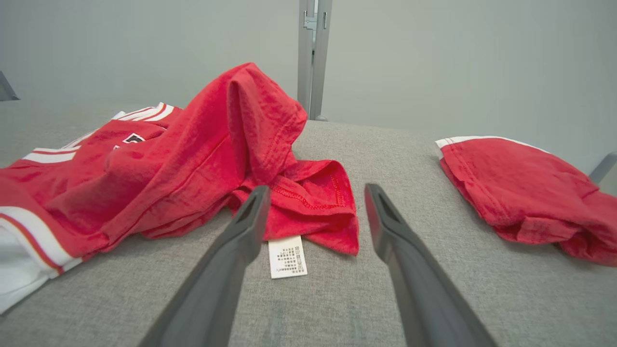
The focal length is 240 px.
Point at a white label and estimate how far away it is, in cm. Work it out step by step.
Location: (288, 265)
Edge pixels: (284, 238), (289, 276)
Size in pixels = √((289 - 284)² + (276 - 238)²) = 38 px
Real size ≈ 2.9 cm
Depth = focal length × real size / size in pixels = 240 × 2.9 / 38 = 18.3 cm
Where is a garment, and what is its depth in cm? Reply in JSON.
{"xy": [174, 163], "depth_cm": 16.2}
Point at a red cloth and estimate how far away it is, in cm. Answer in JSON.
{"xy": [538, 200], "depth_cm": 19.5}
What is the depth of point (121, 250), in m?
0.17
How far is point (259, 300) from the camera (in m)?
0.15
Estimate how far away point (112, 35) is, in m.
0.62
